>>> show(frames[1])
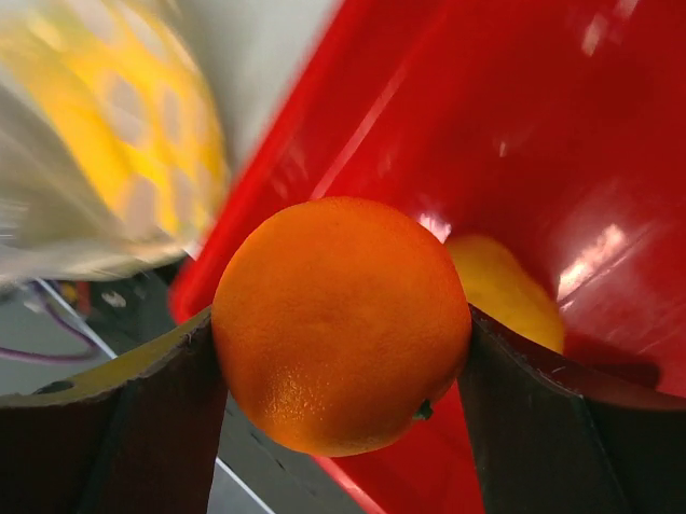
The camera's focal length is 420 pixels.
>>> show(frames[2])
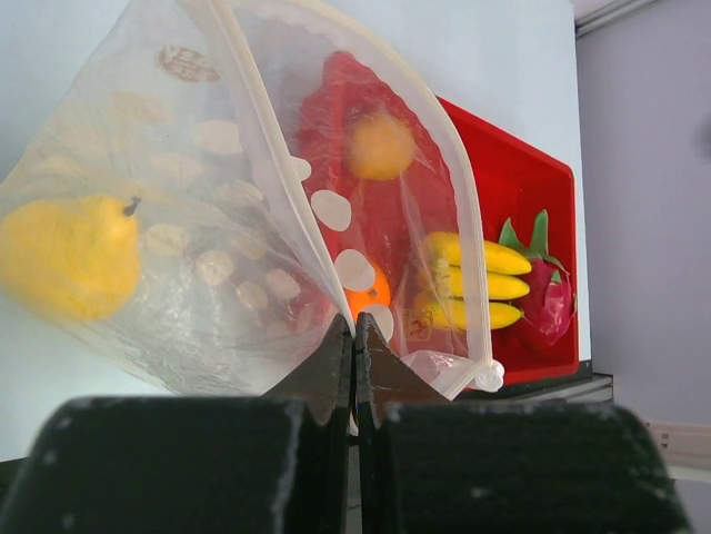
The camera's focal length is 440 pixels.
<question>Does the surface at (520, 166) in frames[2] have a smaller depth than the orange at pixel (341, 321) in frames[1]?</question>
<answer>no</answer>
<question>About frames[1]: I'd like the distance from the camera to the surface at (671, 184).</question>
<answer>~207 mm</answer>
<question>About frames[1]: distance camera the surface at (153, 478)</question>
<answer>~84 mm</answer>
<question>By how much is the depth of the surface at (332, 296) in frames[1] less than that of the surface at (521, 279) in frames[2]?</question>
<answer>448 mm</answer>
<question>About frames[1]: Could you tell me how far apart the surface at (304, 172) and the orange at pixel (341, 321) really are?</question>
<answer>~170 mm</answer>
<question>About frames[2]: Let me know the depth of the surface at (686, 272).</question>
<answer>~764 mm</answer>
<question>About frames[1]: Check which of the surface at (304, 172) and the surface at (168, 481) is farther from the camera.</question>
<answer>the surface at (304, 172)</answer>
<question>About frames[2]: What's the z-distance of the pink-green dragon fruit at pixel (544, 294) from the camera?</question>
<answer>~541 mm</answer>
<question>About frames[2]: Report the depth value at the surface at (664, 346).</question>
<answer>~782 mm</answer>
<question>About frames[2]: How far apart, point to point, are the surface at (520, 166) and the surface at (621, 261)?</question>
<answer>~416 mm</answer>
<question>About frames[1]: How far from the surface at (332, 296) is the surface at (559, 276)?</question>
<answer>~184 mm</answer>
